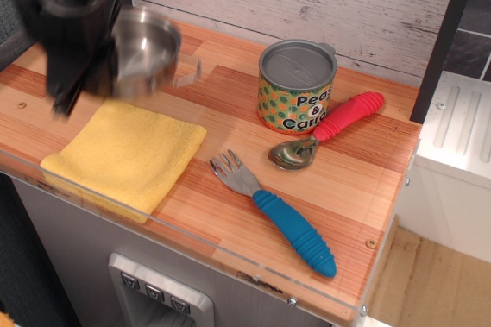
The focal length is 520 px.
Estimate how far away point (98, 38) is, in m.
0.346
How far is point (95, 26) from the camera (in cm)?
33.3
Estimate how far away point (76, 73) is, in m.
0.331
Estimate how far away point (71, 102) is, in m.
0.345
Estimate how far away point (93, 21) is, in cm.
32.7
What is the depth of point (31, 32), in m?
0.340
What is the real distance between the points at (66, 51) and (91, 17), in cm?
3.2
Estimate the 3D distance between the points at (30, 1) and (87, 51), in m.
0.047
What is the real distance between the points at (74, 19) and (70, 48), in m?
0.030
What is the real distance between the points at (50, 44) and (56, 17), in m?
0.028
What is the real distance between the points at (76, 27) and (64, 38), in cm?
1.9
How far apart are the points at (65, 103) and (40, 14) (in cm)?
5.9
